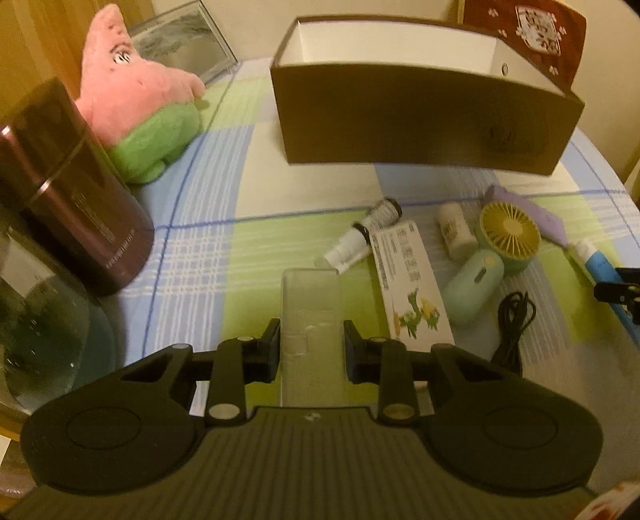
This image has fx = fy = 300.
the point at (327,445) distance from viewpoint: 2 in.
the point at (521,52) depth value: 11 in.
depth of the point at (306,72): 9 in.
closest between the point at (173,149) and the point at (550,382): The point at (550,382).
the point at (324,155) ↔ the point at (327,445) distance: 12 in.
the point at (365,184) depth estimate: 12 in.
the point at (324,155) depth value: 12 in.
